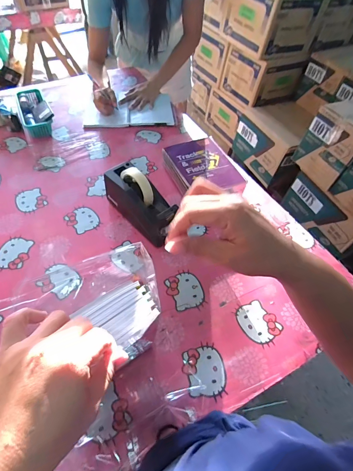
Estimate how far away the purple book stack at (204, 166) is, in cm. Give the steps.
Endpoints: (162, 149), (245, 186)
True size: about 24.9 cm
Size in pixels = sqrt((245 - 162)^2 + (186 - 149)^2) = 91 px
Focal length: about 270 px
Distance = focal length * true size / size in pixels = 270 * 24.9 / 91 = 73.9 cm
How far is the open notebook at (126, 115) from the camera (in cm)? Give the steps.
Endpoints: (84, 113), (173, 109)
True size: about 31.5 cm
Size in pixels = sqrt((173 - 84)^2 + (113 - 109)^2) = 89 px
Distance = focal length * true size / size in pixels = 270 * 31.5 / 89 = 95.6 cm
